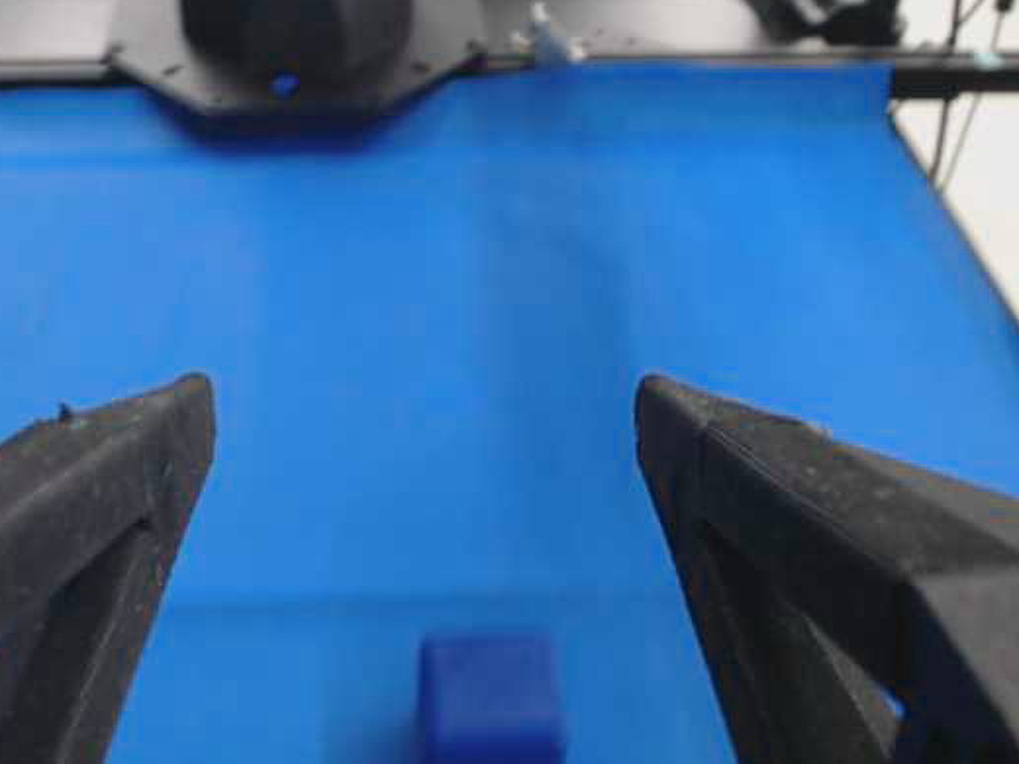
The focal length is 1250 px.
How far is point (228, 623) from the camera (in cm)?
41.7
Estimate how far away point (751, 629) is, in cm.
13.3
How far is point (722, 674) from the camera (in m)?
0.134
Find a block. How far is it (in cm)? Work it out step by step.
Position in the image: (488, 706)
Opposite edges: (416, 705), (559, 705)
Apparent size = 559 - 416 = 143 px
True size ≈ 4.0 cm
Distance = focal length * true size / apparent size = 1250 * 4.0 / 143 = 35.0 cm
